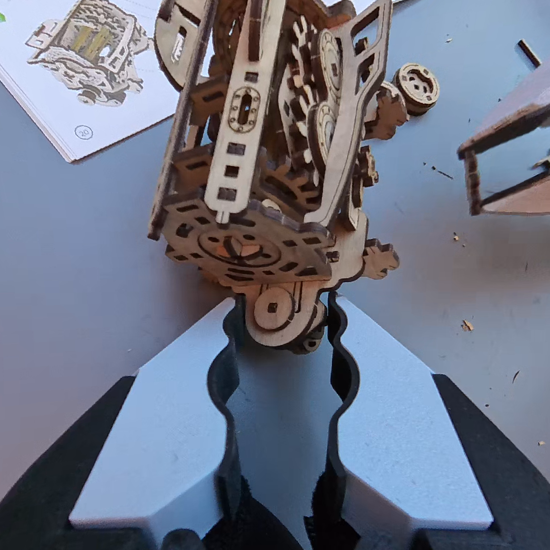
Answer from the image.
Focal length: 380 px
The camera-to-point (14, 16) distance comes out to 178 mm.
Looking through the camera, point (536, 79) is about 138 mm away.
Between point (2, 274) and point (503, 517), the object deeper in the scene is point (2, 274).
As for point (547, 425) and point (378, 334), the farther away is point (547, 425).
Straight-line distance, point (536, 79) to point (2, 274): 196 mm.
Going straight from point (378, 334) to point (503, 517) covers 56 mm.
